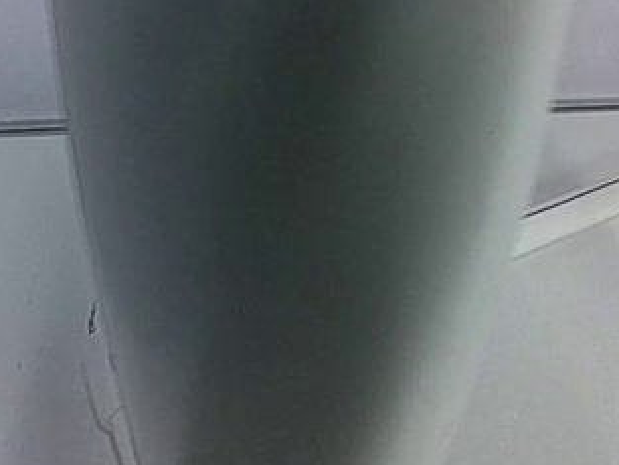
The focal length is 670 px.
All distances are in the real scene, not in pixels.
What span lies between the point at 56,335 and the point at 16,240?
0.284ft

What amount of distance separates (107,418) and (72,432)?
18 mm

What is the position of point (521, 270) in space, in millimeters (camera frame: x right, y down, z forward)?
(125, 24, 388)

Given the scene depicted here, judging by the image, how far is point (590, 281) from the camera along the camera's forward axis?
0.38 metres

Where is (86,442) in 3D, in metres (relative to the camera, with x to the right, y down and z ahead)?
(-0.101, 0.099, 0.290)

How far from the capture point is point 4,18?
1.512ft

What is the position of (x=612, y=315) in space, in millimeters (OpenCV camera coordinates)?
(171, 51, 357)

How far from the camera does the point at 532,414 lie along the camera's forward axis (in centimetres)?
30.9

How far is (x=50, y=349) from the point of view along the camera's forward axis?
0.33m

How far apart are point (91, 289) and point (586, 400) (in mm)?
269

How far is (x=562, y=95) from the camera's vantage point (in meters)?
0.58

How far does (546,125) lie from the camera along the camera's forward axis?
1.652ft

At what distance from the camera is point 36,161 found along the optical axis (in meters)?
0.46

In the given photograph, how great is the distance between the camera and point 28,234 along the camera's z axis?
394mm

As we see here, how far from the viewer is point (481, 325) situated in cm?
34.6
